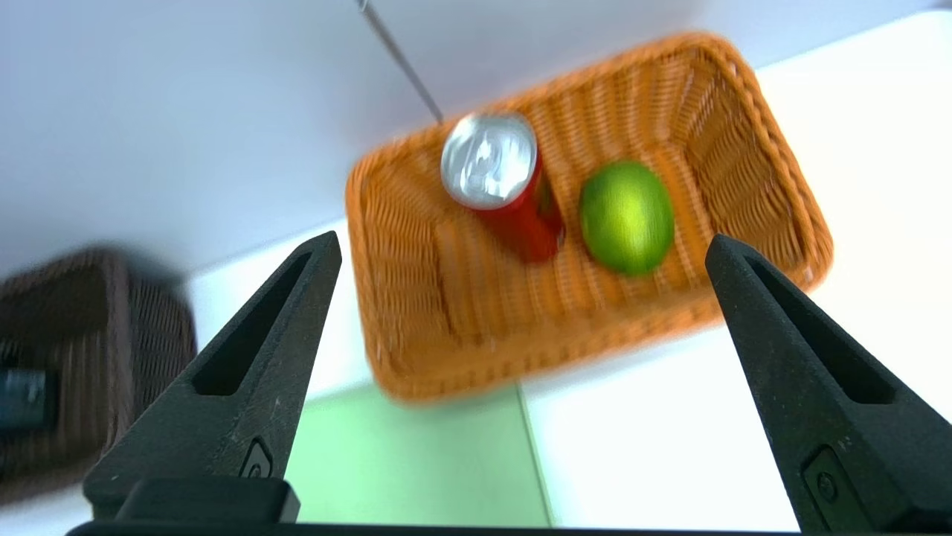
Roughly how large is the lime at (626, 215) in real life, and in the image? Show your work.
Physical size ≈ 8.0 cm
Opposite edges: (620, 162), (634, 276)
Size in the image = √((634 − 620)² + (276 − 162)²) = 115 px
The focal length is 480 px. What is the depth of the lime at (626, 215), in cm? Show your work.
Depth = focal length × physical size / size in the image = 480 × 8.0 / 115 = 33.4 cm
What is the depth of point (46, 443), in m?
0.500
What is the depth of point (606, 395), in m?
0.366
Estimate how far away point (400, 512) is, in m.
0.384
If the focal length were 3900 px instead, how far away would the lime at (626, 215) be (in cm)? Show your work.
Depth = focal length × physical size / size in the image = 3900 × 8.0 / 115 = 271.3 cm
